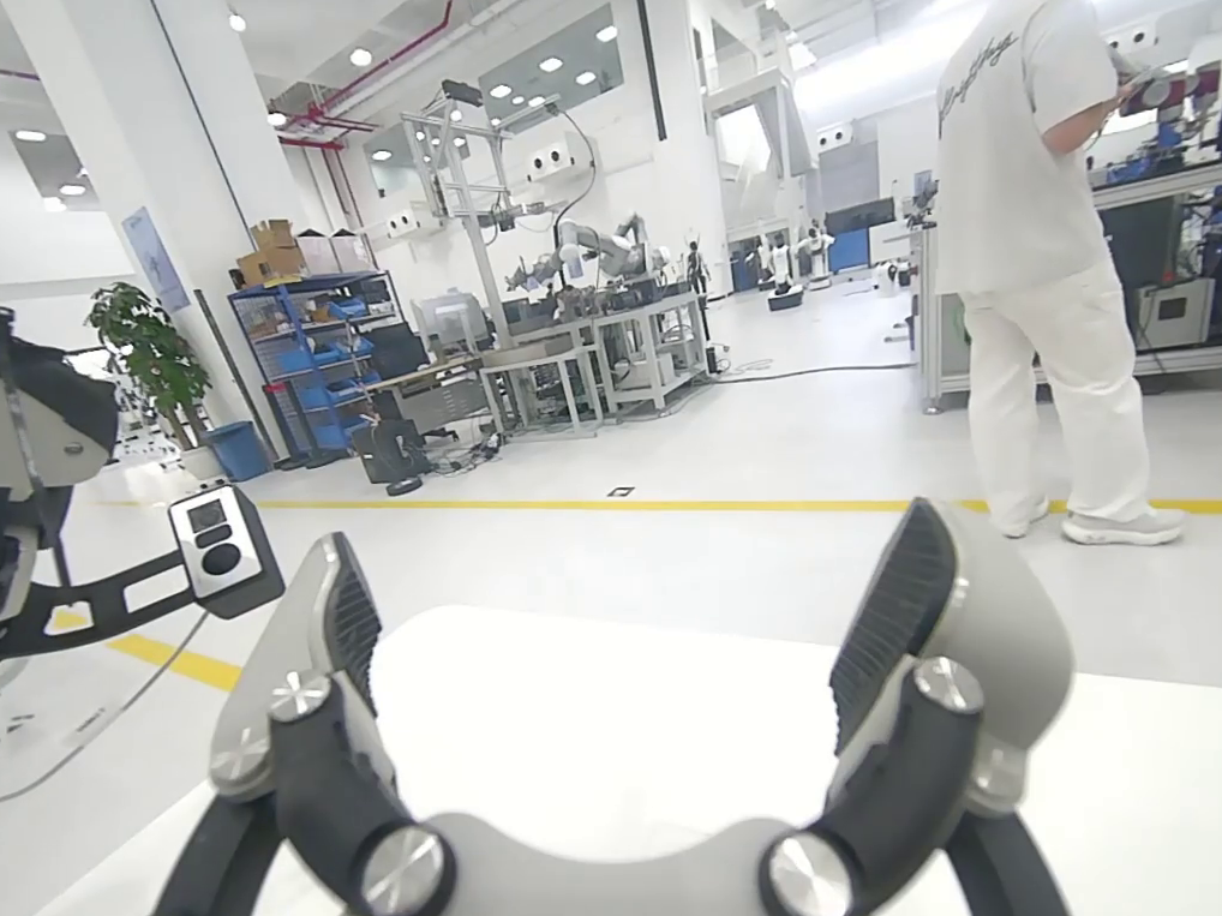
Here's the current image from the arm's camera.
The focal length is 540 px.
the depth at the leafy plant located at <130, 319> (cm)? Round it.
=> about 438 cm
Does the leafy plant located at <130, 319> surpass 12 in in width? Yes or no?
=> yes
